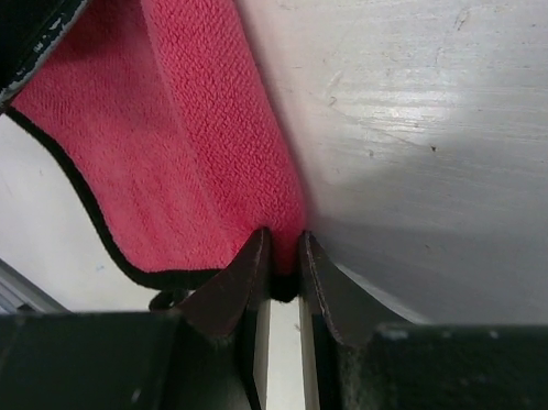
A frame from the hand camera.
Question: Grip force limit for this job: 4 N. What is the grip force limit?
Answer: 4 N

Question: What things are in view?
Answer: A cloth, gripper fingers, a pale surface

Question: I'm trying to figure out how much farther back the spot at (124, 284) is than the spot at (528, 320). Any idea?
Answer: 17.9 cm.

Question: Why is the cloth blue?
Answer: The cloth isn't blue; it is pinkish red.

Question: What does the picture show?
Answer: Dark gripper fingers are at the edge of a folded, fuzzy cloth with dark trim on a pale, scuffed surface.

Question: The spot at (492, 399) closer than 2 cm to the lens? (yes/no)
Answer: No.

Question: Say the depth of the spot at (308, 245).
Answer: 13.1 cm.

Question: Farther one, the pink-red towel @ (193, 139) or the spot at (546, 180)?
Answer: The pink-red towel @ (193, 139).

